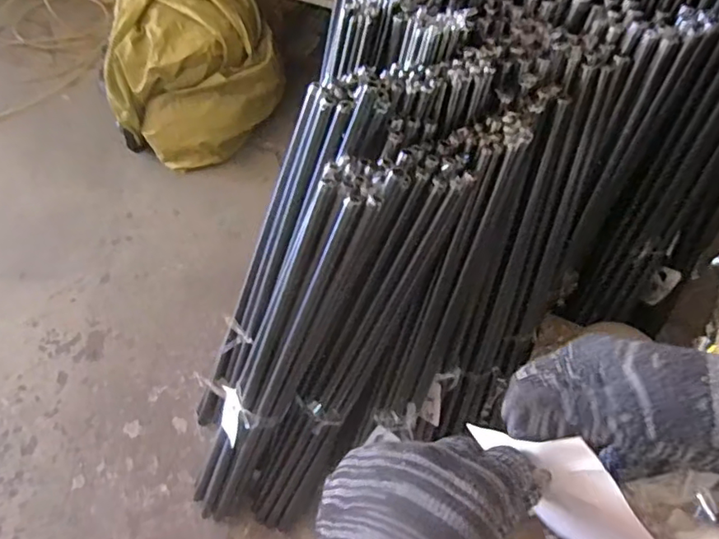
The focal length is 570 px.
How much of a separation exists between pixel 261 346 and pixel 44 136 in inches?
49.29

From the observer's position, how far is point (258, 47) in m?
1.562

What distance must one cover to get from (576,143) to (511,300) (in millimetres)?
291

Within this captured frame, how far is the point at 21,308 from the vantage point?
142.9cm

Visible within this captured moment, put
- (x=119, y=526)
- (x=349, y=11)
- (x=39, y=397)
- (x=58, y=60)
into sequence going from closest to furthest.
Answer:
1. (x=349, y=11)
2. (x=119, y=526)
3. (x=39, y=397)
4. (x=58, y=60)

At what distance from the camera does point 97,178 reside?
160.1 cm

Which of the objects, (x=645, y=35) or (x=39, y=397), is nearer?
(x=645, y=35)

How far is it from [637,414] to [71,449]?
1.303 m

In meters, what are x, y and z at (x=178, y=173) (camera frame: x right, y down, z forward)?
(-0.525, -0.278, 1.597)

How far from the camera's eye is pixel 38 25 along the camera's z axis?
188.1 centimetres

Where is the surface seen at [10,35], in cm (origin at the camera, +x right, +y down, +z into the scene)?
(-121.0, -80.9, 187.2)

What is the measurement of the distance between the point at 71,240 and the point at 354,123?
1151mm

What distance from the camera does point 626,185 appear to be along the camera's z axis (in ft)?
3.306

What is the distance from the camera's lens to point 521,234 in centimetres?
95.1

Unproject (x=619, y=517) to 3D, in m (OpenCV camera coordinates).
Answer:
(0.129, 0.123, 0.293)

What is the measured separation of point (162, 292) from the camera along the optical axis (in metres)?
1.476

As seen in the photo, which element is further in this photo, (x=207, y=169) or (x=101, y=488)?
(x=207, y=169)

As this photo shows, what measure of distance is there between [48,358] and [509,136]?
121.1 cm

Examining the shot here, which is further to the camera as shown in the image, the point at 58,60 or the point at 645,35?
the point at 58,60

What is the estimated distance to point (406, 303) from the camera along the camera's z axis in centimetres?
86.5

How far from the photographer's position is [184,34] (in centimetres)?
146.6

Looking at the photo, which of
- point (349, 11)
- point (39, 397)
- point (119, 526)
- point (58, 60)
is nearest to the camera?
point (349, 11)

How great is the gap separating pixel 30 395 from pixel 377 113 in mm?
1129
